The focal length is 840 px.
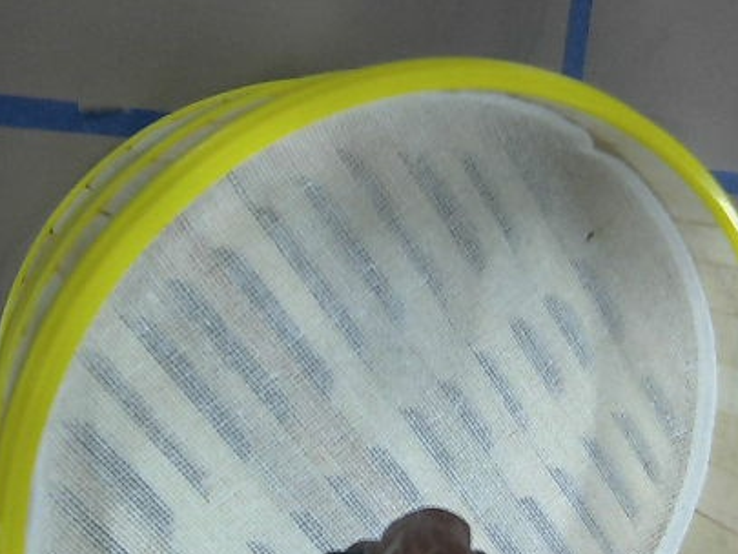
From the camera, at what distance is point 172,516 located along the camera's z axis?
217mm

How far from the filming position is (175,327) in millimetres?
209

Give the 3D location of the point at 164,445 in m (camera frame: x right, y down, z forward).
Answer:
(-0.052, 0.043, 0.213)

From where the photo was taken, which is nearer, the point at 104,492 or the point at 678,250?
the point at 104,492

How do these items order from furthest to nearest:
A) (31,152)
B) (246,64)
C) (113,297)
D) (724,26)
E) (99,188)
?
1. (724,26)
2. (246,64)
3. (31,152)
4. (99,188)
5. (113,297)

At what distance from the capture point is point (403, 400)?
239 millimetres

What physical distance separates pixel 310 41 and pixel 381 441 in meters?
0.15

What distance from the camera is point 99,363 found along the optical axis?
0.20 metres

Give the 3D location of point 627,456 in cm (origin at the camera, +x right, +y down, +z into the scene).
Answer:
(8.4, 5.8, 27.4)

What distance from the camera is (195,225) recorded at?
0.21m

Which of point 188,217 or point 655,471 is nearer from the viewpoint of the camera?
point 188,217

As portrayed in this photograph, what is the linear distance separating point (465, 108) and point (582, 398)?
99 millimetres

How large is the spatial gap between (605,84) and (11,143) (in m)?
0.23

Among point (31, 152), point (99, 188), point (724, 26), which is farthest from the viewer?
point (724, 26)

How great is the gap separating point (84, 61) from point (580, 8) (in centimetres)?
19.3

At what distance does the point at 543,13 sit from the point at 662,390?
0.508 feet

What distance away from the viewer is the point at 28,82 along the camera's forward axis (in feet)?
0.87

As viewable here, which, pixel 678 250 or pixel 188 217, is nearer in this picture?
pixel 188 217

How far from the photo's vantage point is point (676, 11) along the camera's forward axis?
0.36 meters

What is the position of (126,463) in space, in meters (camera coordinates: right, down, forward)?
(-0.061, 0.047, 0.209)

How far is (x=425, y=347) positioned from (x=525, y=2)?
6.41 inches

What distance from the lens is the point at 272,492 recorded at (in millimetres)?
227

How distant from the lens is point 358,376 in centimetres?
23.2
